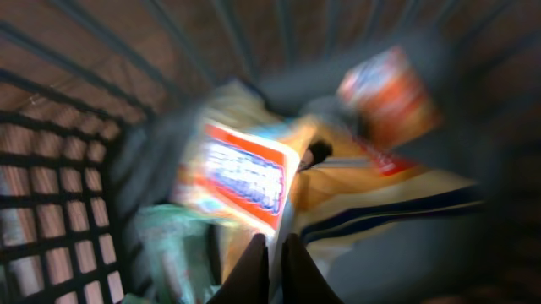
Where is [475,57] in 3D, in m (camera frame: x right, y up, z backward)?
(0.161, 0.076, -0.216)

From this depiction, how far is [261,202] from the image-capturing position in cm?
21.3

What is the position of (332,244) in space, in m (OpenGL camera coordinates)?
(0.049, -0.076, -0.227)

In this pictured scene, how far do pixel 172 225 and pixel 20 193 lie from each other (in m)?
0.11

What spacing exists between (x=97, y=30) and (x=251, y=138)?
120mm

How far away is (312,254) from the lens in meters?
0.23

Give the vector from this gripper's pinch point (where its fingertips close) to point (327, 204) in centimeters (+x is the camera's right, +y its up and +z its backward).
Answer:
(4.6, -1.0, -13.5)

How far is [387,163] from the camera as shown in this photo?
0.729 feet

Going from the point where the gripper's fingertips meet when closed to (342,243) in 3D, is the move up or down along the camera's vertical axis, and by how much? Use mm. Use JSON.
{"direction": "down", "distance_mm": 41}

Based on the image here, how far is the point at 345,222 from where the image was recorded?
22.6cm

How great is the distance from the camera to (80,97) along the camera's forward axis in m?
0.22

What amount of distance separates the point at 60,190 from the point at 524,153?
369mm

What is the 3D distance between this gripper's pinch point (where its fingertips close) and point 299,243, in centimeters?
1.5

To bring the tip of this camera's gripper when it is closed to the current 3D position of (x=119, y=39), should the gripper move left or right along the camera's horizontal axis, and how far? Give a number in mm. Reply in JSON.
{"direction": "left", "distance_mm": 98}

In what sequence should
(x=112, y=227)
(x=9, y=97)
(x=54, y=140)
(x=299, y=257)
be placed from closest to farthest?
(x=299, y=257)
(x=9, y=97)
(x=54, y=140)
(x=112, y=227)

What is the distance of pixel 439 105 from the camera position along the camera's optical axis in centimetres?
22.2

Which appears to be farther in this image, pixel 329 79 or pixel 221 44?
pixel 329 79

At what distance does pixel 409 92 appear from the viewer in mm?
227

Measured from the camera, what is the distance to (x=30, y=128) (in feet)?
0.69

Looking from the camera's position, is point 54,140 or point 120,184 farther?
point 120,184

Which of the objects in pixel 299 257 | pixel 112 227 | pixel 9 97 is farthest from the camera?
pixel 112 227

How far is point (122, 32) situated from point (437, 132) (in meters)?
0.24

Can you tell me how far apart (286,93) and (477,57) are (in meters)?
0.15

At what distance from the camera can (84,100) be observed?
230 millimetres

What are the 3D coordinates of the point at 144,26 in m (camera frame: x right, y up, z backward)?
(-0.081, 0.079, -0.170)

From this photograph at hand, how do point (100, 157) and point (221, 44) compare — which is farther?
point (100, 157)

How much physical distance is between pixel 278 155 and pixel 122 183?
0.17 meters
